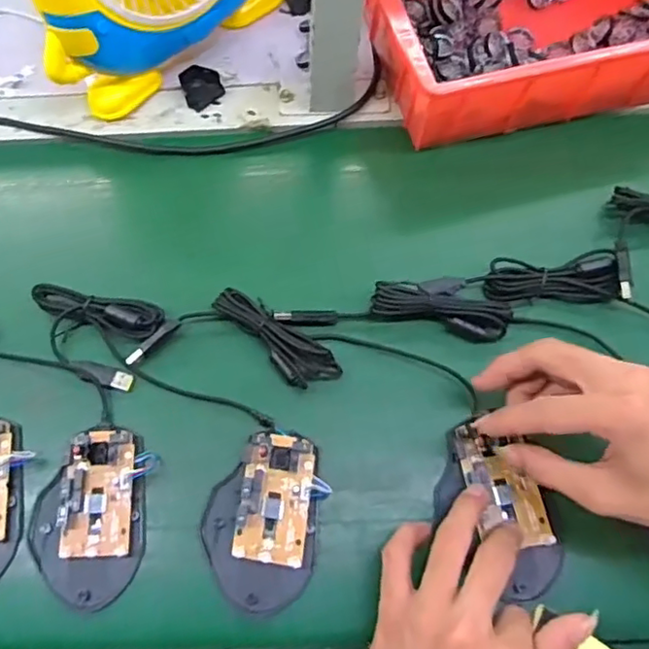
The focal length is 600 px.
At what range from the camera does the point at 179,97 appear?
1.752 ft

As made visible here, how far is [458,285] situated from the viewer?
465 mm

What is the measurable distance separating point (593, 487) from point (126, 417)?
29.3 cm

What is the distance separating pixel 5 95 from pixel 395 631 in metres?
0.54

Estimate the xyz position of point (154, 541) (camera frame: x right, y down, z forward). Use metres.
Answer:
(-0.112, 0.141, 0.392)

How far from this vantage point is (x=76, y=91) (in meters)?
0.54

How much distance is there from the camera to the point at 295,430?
1.397ft

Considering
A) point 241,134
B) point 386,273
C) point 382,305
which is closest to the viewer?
point 382,305

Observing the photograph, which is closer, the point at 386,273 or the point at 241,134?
the point at 241,134

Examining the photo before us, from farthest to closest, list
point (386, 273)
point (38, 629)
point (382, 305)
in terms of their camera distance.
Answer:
point (386, 273) → point (382, 305) → point (38, 629)

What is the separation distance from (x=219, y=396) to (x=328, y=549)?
0.412ft

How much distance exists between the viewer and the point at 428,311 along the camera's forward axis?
44.8cm

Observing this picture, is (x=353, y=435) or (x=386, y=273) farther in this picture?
(x=386, y=273)

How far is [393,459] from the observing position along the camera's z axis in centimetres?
42.3

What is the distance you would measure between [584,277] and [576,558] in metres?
0.19

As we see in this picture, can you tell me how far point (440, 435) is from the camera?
0.43 m

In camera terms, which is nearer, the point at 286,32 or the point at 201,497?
the point at 201,497

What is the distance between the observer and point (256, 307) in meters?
0.45

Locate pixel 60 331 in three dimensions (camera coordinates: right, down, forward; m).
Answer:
(-0.199, 0.006, 0.435)

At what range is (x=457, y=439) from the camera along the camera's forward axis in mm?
421

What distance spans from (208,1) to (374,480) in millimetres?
419

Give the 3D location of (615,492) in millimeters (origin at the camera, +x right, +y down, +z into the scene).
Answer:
(153, 89, 348)

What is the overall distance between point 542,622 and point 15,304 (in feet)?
1.37
